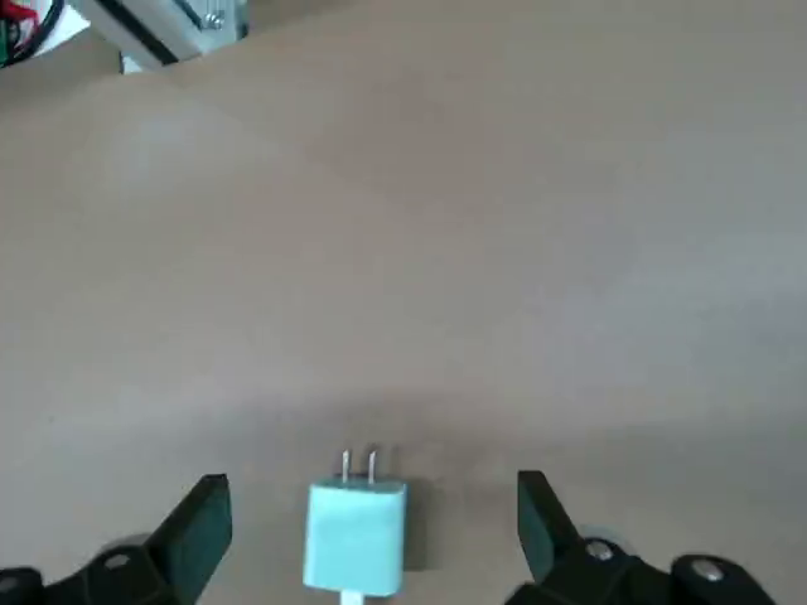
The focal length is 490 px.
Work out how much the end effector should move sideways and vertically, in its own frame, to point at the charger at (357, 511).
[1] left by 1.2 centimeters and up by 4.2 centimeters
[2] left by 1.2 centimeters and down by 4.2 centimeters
2

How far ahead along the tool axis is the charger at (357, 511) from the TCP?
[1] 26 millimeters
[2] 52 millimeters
2

